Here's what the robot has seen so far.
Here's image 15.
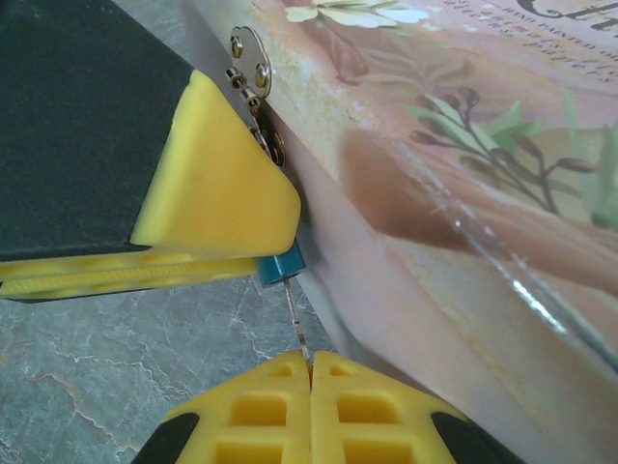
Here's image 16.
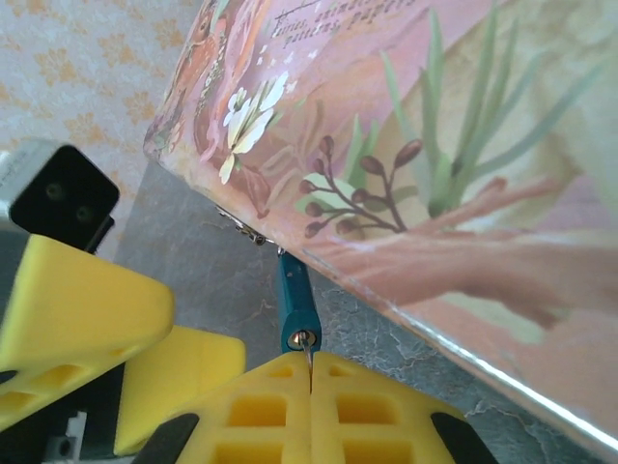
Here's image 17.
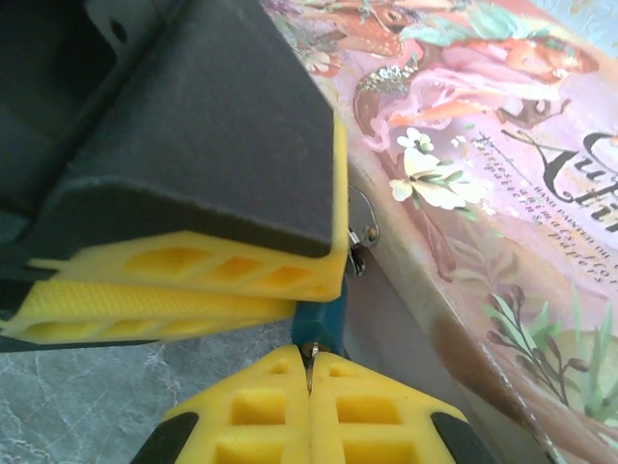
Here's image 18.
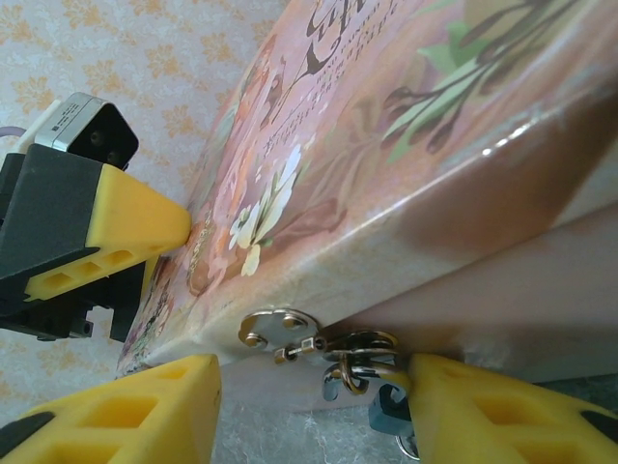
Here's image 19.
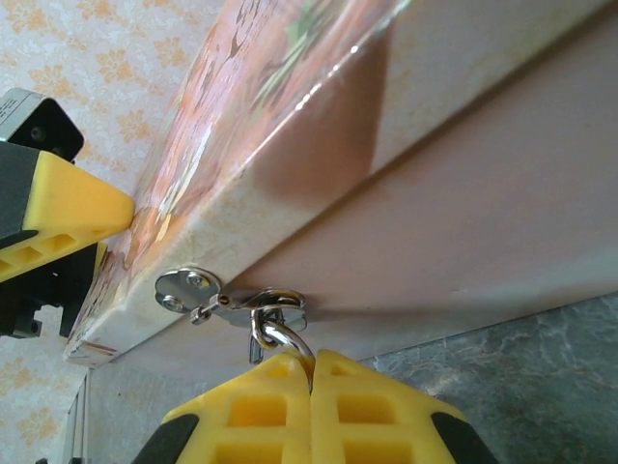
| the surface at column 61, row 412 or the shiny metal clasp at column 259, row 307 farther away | surface at column 61, row 412 |
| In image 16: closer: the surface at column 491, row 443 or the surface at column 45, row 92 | surface at column 491, row 443 |
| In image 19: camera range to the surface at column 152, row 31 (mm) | 621 |
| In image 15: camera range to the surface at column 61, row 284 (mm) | 84 |
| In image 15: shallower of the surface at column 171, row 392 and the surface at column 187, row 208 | surface at column 187, row 208 |
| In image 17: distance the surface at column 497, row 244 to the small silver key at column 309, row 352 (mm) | 63 |
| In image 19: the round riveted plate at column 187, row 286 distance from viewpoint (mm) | 82 |
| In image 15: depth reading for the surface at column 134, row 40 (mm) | 68 |
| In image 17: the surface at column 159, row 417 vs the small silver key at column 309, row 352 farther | surface at column 159, row 417 |
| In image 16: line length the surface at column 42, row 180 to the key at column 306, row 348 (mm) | 140 |
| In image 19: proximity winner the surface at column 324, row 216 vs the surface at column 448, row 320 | surface at column 324, row 216 |
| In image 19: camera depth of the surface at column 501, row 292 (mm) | 86 |
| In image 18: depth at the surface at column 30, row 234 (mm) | 132 |
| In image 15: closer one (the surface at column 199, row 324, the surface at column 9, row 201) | surface at column 9, row 201 |
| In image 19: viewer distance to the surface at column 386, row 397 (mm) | 71 |
